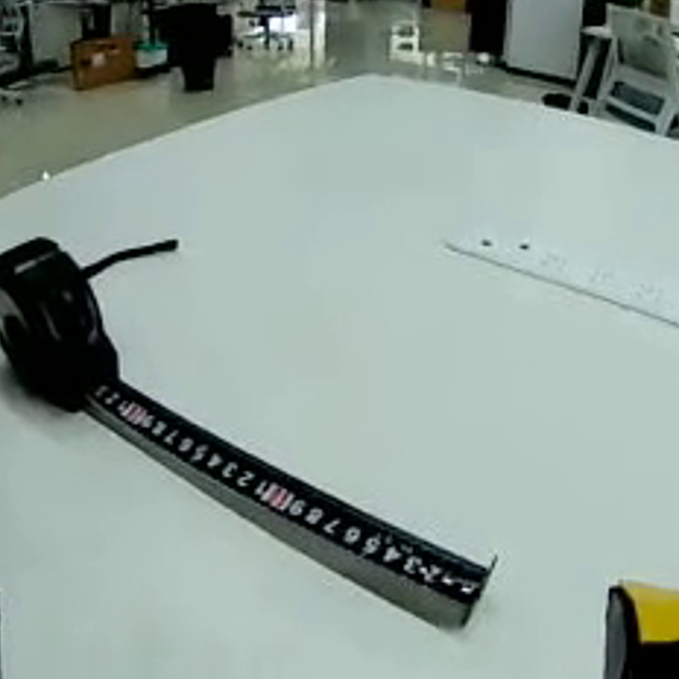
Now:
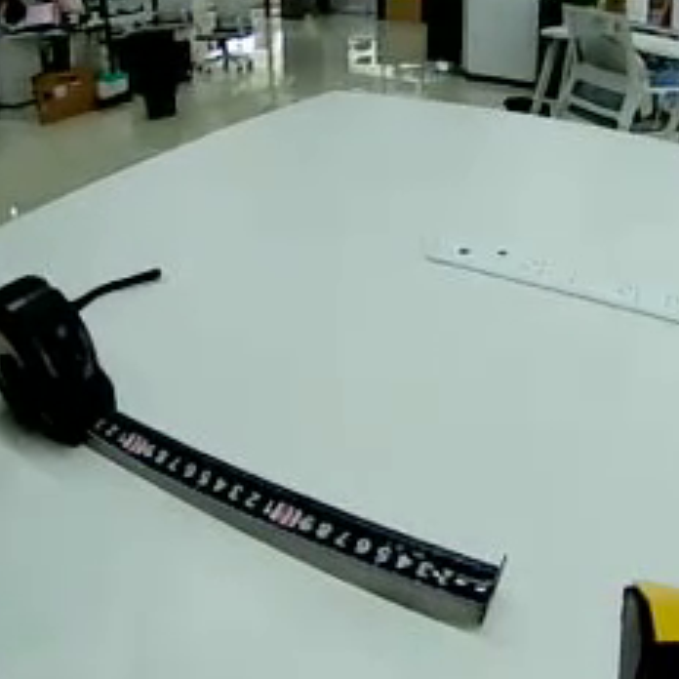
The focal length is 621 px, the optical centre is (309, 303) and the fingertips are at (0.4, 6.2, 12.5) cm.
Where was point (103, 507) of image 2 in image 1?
[101, 477]
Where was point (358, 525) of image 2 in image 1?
[348, 513]
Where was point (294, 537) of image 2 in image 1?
[284, 521]
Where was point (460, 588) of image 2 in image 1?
[446, 587]
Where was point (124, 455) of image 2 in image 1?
[122, 424]
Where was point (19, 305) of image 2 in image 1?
[27, 268]
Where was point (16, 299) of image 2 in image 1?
[24, 262]
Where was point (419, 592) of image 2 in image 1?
[406, 588]
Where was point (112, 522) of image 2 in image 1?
[109, 493]
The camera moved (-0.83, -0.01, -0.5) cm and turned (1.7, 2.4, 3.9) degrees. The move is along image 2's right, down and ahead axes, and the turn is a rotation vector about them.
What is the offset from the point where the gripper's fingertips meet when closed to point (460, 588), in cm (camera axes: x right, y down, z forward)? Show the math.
Same point in image 1: (446, 587)
Lens distortion: significant, but it mostly cancels in the depth
With the camera's turn undone = (446, 587) rotated by (-1.7, -2.4, -3.9) degrees = (440, 598)
Shift in x = 440 - 460 = -20 px
Pixels from centre = 440 - 309 = 131 px
Depth = (focal length × move right - pixels from centre × move ahead) / shift = (621 × (-0.83) - 131 × (-0.5)) / (-20) = (-515.43 - (-65.5)) / (-20) = -449.93 / (-20) = 22.5 cm
Right of the camera ≈ 6.1 cm
Down from the camera ≈ 11.4 cm
Offset = (right, down, depth) - fingertips = (6.1, 11.4, 22.5) - (0.4, 6.2, 12.5) = (5.7, 5.2, 10.0) cm
Between the fingers? no
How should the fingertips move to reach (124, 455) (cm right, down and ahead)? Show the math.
Same point in image 1: (122, 424)
Lens distortion: too large to triangulate
Estimated depth ≈ 31.8 cm
Right of the camera ≈ -10.0 cm
Down from the camera ≈ 8.2 cm
Offset = (right, down, depth) - fingertips = (-10.0, 8.2, 31.8) - (0.4, 6.2, 12.5) = (-10.4, 2.0, 19.3) cm
Between the fingers? no
